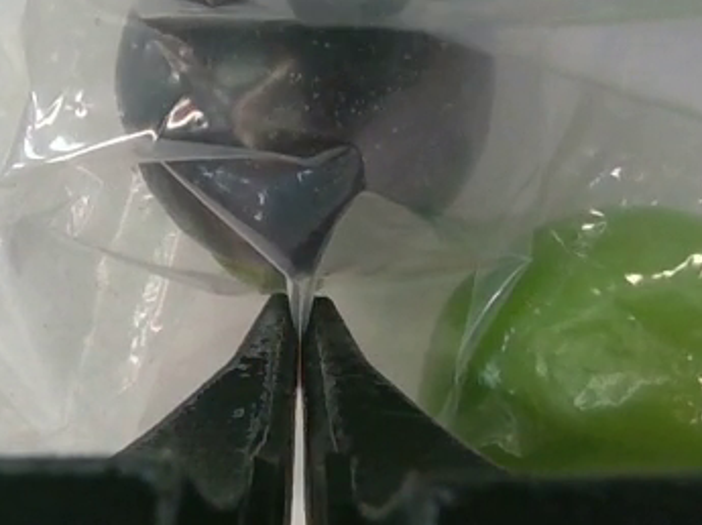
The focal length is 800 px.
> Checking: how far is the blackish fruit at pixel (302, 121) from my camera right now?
14.7 centimeters
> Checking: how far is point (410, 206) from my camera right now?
16.4 centimeters
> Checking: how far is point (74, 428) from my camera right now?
18.1 centimeters
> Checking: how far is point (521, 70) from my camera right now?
17.2 centimeters
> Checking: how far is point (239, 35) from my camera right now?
14.4 centimeters
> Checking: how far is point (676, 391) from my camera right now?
16.7 centimeters
